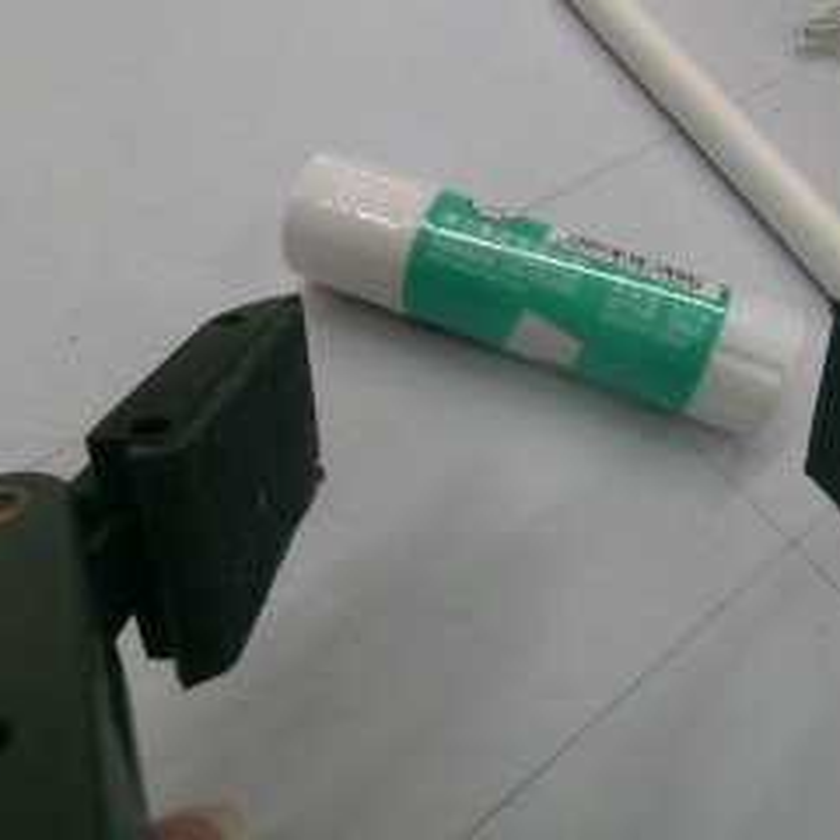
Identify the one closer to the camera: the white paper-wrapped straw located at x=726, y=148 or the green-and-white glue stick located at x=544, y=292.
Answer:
green-and-white glue stick
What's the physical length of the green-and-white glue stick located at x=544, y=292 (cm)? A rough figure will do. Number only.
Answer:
10
